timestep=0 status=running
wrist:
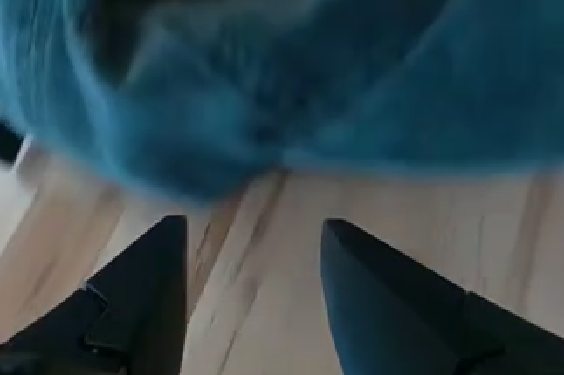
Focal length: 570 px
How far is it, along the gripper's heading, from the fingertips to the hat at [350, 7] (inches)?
2.9 in
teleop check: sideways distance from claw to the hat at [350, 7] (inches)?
1.2 in to the right
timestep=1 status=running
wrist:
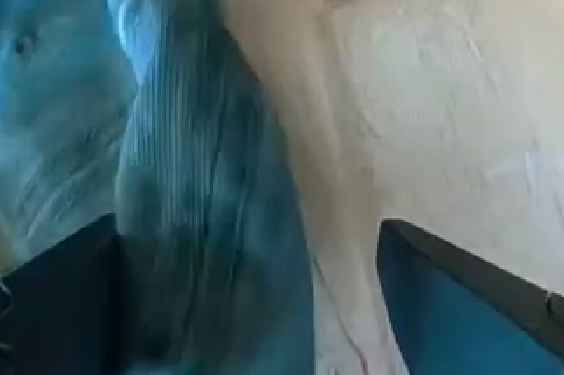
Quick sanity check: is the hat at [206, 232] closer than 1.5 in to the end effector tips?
yes
